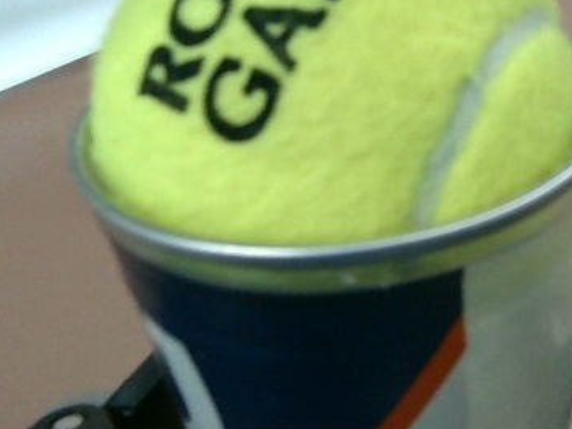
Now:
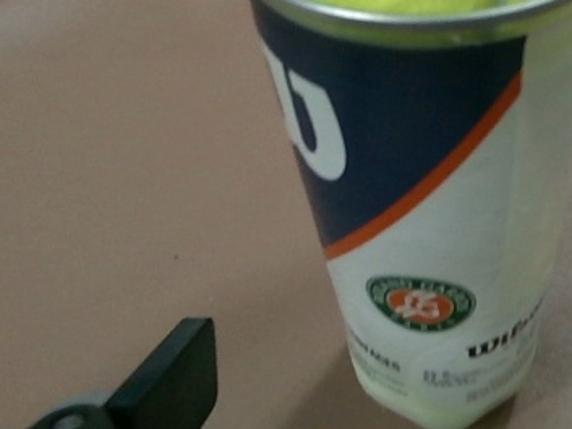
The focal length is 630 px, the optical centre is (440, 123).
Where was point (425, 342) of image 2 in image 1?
out of view
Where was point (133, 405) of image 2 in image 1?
on the gripper
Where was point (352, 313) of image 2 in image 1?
out of view
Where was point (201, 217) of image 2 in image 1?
out of view
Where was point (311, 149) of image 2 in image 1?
moved
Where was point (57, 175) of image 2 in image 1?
out of view
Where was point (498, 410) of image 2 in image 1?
out of view
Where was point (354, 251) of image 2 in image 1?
out of view
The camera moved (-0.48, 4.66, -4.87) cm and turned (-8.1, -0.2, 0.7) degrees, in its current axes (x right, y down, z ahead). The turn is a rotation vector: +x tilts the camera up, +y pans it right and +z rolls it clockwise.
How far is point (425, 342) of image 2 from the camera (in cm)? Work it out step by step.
Match in image 1: out of view, so can't triangulate
Estimated depth ≈ 18.0 cm
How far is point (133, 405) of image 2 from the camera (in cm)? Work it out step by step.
Match in image 1: it moves with the camera, so can't triangulate
Estimated depth ≈ 11.5 cm
